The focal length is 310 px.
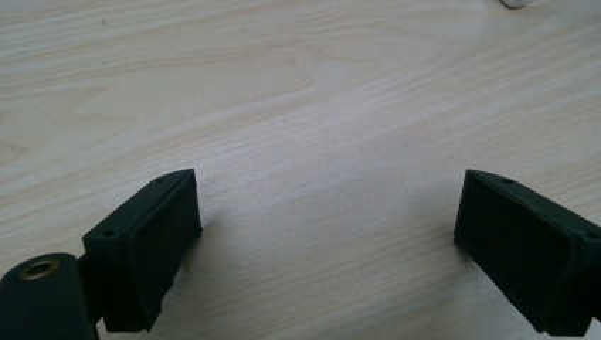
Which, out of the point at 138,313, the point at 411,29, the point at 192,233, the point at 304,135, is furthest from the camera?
the point at 411,29

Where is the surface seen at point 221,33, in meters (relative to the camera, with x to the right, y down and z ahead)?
(-0.038, -0.066, 0.147)

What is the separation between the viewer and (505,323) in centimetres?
9.0

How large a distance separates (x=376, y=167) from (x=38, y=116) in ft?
0.452

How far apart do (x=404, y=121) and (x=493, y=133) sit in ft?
0.115

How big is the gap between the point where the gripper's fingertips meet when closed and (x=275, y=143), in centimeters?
2.7

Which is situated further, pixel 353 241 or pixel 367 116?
pixel 367 116

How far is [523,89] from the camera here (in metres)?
0.131

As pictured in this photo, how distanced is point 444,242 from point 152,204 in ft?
0.291

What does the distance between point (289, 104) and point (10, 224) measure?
4.25 inches

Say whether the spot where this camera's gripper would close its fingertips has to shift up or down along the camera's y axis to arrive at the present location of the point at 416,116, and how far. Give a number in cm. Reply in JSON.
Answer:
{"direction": "up", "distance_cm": 2.9}

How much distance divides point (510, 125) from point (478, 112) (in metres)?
0.013

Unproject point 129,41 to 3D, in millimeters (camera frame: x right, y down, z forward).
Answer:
(-81, -61, 145)

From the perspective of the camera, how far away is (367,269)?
9.7 centimetres

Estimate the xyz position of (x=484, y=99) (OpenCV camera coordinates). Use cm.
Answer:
(7.7, -3.0, 12.8)

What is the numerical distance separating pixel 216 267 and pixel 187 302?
1.3cm

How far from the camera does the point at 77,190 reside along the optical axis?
0.363 ft

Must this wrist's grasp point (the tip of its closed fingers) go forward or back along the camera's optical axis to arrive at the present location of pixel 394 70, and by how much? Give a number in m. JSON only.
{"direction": "forward", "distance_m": 0.022}

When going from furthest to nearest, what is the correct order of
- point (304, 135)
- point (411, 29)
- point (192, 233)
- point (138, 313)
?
point (411, 29)
point (304, 135)
point (192, 233)
point (138, 313)

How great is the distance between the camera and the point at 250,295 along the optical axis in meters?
0.094

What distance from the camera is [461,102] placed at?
0.128 m

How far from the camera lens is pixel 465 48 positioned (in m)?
0.142

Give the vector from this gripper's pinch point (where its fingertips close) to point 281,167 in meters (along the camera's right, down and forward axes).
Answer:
(-0.017, -0.008, 0.001)

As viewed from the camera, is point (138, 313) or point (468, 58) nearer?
point (138, 313)

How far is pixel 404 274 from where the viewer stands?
97 millimetres

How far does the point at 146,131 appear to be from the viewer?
122 mm

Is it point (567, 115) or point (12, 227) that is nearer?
point (12, 227)
